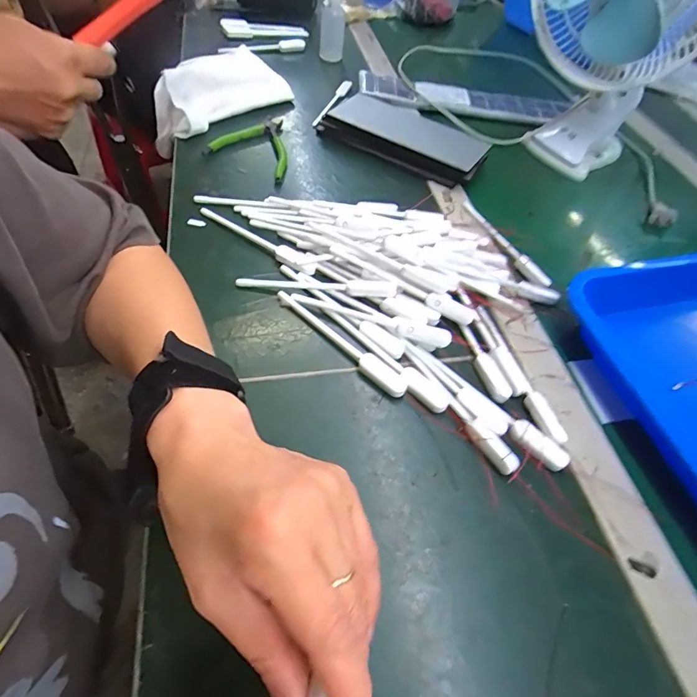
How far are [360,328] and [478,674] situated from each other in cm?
25.3

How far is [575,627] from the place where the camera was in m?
0.267

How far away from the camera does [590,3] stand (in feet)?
1.590

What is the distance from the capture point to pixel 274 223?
0.451m

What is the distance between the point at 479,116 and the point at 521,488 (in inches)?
21.43

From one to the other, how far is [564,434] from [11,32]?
526 mm

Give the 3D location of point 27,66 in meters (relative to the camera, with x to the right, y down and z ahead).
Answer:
(-0.252, -0.221, 0.344)

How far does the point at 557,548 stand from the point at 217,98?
1.990ft

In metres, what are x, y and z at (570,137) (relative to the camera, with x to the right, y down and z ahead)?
(0.298, -0.282, 0.588)

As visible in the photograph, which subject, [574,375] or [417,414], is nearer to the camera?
[417,414]

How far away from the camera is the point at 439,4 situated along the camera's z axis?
83.5 centimetres

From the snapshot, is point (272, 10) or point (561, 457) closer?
point (561, 457)

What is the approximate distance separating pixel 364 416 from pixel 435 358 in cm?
8.2

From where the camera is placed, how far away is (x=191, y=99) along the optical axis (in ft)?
1.763

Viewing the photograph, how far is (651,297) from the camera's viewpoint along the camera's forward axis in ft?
1.443

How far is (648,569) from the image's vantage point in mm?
292

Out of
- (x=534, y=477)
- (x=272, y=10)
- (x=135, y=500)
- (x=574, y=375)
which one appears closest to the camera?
(x=135, y=500)

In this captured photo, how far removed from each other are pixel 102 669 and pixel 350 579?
0.987 ft

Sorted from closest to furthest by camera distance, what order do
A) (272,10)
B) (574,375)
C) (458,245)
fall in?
(574,375)
(458,245)
(272,10)

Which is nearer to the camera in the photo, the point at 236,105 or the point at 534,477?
the point at 534,477

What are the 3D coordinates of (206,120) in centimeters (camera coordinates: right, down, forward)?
(-17.5, -28.2, 54.2)

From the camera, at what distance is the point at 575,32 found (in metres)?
0.525

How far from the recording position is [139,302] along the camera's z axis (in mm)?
301
